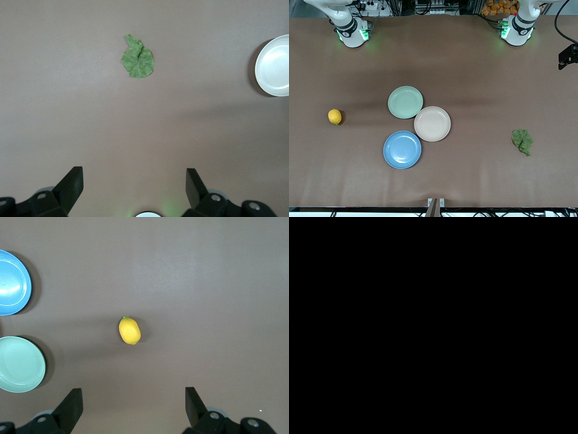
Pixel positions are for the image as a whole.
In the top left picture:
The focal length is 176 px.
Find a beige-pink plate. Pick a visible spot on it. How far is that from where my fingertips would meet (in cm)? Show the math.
Where the fingertips would meet: at (135, 176), depth ≈ 16.4 cm
Beige-pink plate: at (273, 66), depth ≈ 58.9 cm
Forward = object depth - fingertip depth = 58.9 - 16.4 = 42.5 cm
Right of the fingertips ≈ 44.2 cm
Down from the fingertips ≈ -21.1 cm
Straight-line distance = √(forward² + right² + down²) = √(42.5² + 44.2² + (-21.1)²) = 64.8 cm
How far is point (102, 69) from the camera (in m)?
0.615
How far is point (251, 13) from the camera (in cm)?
56.5
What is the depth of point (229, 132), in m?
0.647
